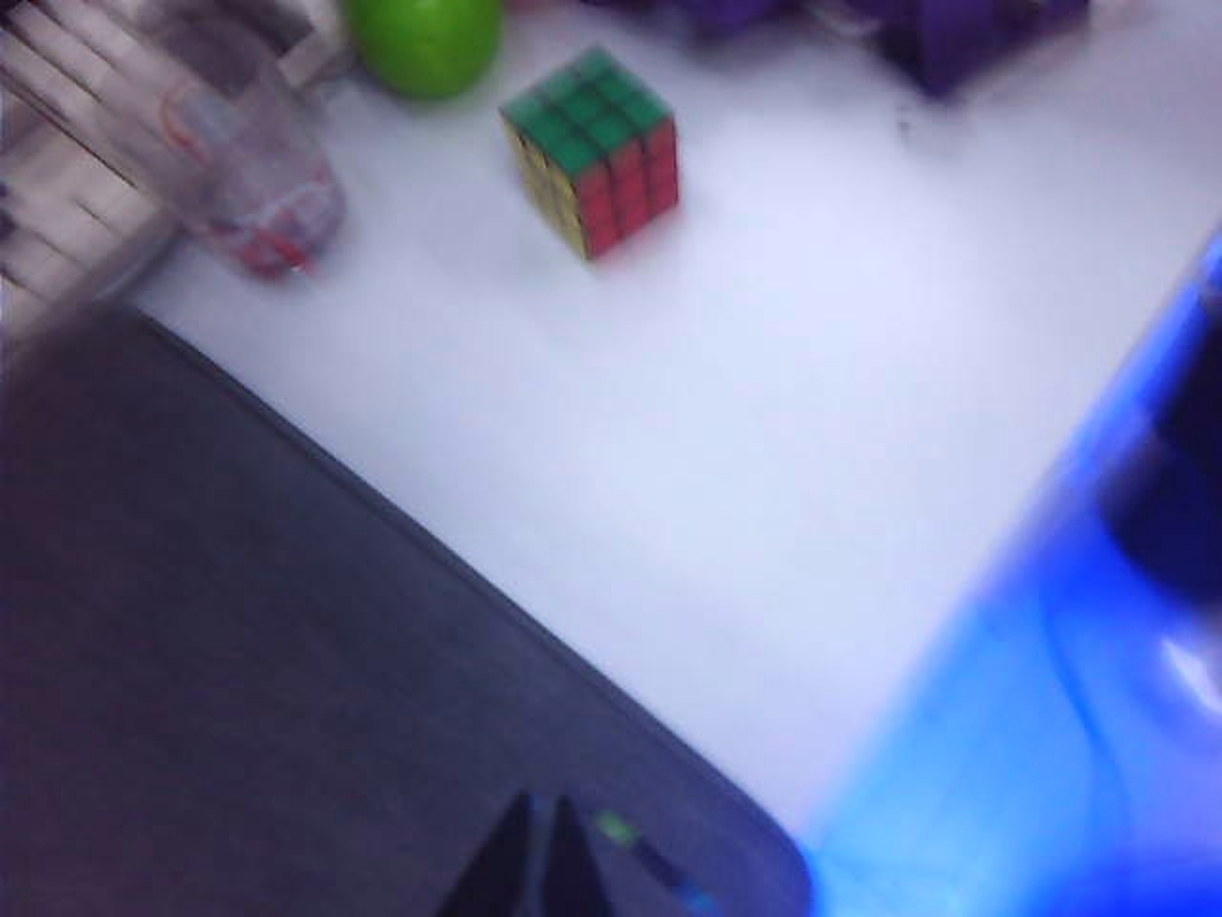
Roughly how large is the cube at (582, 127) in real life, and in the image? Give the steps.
True size: about 7.6 cm
Opposite edges: (549, 77), (645, 222)
Apparent size = sqrt((645 - 549)^2 + (222 - 77)^2) = 174 px
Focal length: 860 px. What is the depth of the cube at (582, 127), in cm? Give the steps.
Depth = focal length * true size / apparent size = 860 * 7.6 / 174 = 37.6 cm
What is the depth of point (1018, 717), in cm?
32.9
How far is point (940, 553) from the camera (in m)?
0.343
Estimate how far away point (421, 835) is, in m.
0.297
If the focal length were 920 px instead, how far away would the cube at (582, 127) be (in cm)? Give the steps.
Depth = focal length * true size / apparent size = 920 * 7.6 / 174 = 40.2 cm
